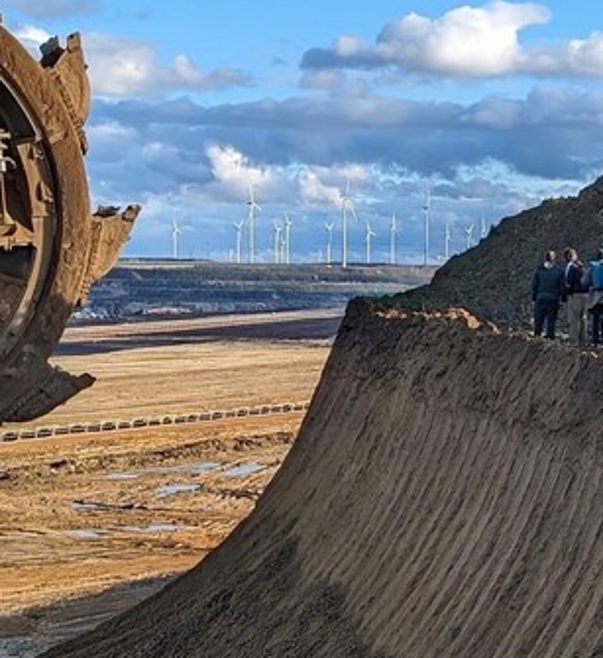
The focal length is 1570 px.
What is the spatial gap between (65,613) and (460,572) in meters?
8.69

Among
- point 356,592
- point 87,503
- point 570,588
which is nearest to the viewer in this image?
point 570,588

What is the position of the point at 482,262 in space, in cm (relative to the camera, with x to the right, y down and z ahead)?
(335, -124, 2903)

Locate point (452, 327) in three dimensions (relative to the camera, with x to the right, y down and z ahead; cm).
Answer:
(134, -2, 1396)

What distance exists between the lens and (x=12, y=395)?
12.9 meters

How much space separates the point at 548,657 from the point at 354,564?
4.05 metres

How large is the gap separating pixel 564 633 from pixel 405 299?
17.8m

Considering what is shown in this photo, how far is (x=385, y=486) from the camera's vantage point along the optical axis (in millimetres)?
13273

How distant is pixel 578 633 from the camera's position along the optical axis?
882 centimetres

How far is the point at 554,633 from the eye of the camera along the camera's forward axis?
9057mm

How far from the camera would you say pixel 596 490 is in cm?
972

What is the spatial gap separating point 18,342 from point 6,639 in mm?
5823

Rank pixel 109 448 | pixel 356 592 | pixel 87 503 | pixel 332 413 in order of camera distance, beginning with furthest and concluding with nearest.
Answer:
1. pixel 109 448
2. pixel 87 503
3. pixel 332 413
4. pixel 356 592

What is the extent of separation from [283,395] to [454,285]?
12.3m

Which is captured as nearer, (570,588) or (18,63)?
(570,588)

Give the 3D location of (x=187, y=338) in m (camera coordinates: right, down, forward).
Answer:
(-4.69, 0.39, 65.36)

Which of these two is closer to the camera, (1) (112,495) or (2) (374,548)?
(2) (374,548)

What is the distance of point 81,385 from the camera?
42.4 feet

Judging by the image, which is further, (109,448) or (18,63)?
(109,448)

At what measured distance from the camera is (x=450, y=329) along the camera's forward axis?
548 inches

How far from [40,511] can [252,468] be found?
192 inches

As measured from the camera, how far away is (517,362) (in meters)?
12.0

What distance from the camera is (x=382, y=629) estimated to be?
11.4 metres
